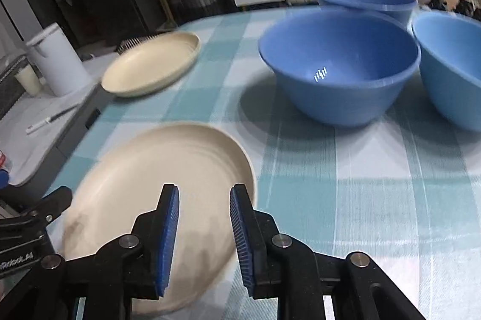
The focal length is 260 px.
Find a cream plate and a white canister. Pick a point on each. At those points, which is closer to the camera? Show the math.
Cream plate: pixel (157, 62), depth ≈ 48.1 cm
White canister: pixel (62, 69), depth ≈ 73.5 cm
Compare the depths: 48.1 < 73.5
Closer: cream plate
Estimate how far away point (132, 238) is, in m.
0.081
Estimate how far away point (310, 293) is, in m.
0.054
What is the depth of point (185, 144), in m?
0.279
